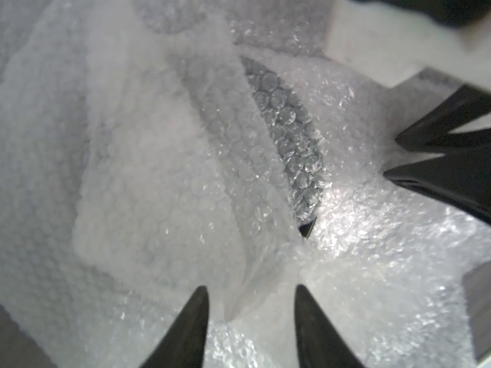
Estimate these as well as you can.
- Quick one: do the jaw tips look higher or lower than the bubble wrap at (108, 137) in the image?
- In the image, the jaw tips appear lower than the bubble wrap at (108, 137).
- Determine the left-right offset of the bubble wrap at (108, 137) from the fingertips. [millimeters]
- In the left-right direction, the bubble wrap at (108, 137) is displaced from the claw by 88 mm to the left.
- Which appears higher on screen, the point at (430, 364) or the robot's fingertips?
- In the 2D image, the robot's fingertips appear higher than the point at (430, 364).
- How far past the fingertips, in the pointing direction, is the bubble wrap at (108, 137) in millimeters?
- The along-axis distance from the fingertips to the bubble wrap at (108, 137) works out to 72 mm.
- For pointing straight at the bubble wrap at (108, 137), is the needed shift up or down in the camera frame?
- To point right at the bubble wrap at (108, 137), the image-frame shift for the gripper is up.
